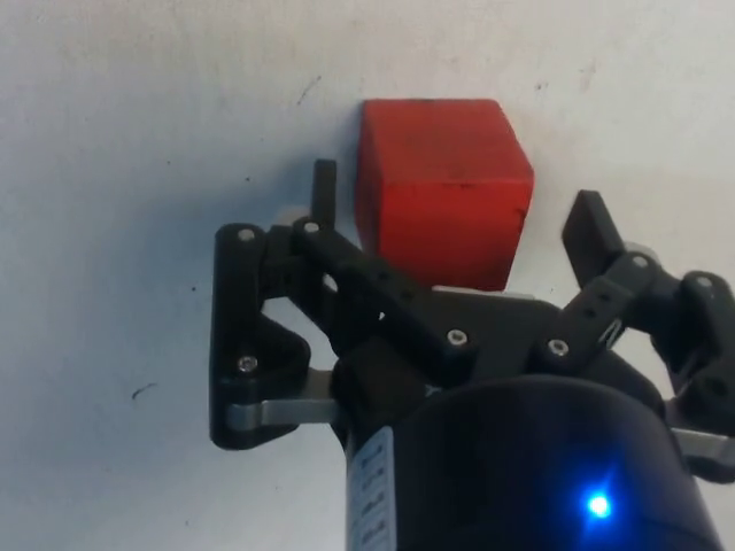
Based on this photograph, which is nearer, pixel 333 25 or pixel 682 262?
pixel 333 25

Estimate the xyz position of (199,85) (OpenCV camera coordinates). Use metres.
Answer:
(-0.057, -0.067, 0.233)

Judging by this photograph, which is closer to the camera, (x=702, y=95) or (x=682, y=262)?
(x=702, y=95)

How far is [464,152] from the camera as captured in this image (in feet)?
0.738

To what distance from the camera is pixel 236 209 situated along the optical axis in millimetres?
270

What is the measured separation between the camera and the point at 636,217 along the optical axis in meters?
0.301

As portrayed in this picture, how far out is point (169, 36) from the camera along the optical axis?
221 millimetres

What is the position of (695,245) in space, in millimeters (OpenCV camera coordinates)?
(146, -19, 317)

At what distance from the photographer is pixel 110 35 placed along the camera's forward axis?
21.8cm

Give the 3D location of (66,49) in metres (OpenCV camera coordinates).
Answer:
(-0.095, -0.074, 0.220)

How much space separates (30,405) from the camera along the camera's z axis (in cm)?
33.2

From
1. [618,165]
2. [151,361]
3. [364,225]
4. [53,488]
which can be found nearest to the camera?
[364,225]

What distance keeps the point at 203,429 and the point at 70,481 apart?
83 mm

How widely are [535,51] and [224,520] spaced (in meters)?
0.325

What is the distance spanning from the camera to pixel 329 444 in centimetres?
38.7

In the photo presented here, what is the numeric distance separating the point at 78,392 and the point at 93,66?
16.7 cm

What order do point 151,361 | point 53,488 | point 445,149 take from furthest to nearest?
1. point 53,488
2. point 151,361
3. point 445,149

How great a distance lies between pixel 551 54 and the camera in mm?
242

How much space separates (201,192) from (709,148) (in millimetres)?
200

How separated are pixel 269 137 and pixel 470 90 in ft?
0.240

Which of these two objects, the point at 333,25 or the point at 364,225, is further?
the point at 364,225

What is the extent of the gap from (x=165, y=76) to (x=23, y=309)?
4.92 inches

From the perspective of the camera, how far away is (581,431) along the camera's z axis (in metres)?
0.117
